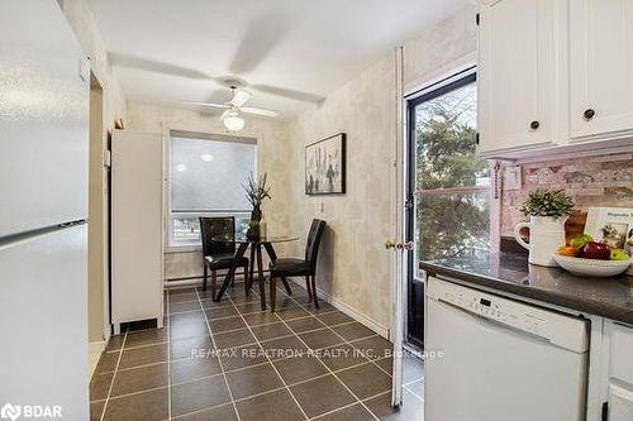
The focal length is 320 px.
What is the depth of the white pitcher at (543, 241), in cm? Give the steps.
Endpoints: (514, 237), (565, 237)
Actual size ≈ 22.1 cm
Apparent size = 565 − 514 = 51 px
Depth = focal length × actual size ÷ apparent size = 320 × 22.1 ÷ 51 = 138.7 cm
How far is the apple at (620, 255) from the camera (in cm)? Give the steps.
Endpoints: (610, 255), (629, 255)
Actual size ≈ 6.8 cm
Apparent size = 629 − 610 = 19 px
Depth = focal length × actual size ÷ apparent size = 320 × 6.8 ÷ 19 = 114.5 cm
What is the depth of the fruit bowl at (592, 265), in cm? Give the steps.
Endpoints: (554, 259), (630, 264)
Actual size ≈ 27.6 cm
Apparent size = √((630 − 554)² + (264 − 259)²) = 76 px
Depth = focal length × actual size ÷ apparent size = 320 × 27.6 ÷ 76 = 116.2 cm
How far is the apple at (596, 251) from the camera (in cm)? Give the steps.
Endpoints: (582, 249), (611, 251)
Actual size ≈ 10.4 cm
Apparent size = √((611 − 582)² + (251 − 249)²) = 29 px
Depth = focal length × actual size ÷ apparent size = 320 × 10.4 ÷ 29 = 114.8 cm
